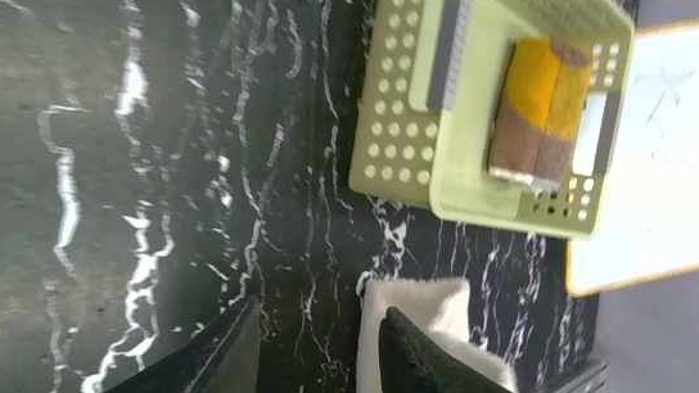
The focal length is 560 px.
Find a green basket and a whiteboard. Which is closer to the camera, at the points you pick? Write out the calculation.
Green basket: at (440, 48), depth ≈ 33.3 cm
Whiteboard: at (659, 234), depth ≈ 66.3 cm
Comparison: 33.3 < 66.3
Closer: green basket
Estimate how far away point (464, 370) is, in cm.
9.3
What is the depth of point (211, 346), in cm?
10.5
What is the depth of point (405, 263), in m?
0.47
